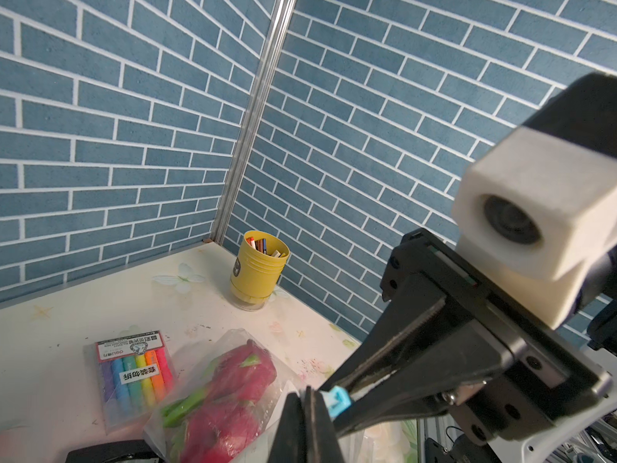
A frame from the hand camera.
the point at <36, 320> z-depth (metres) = 0.386
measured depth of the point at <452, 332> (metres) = 0.113
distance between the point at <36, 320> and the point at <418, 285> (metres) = 0.555
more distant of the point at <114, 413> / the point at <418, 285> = point at <114, 413>
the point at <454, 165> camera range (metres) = 0.587
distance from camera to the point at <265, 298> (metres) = 0.616
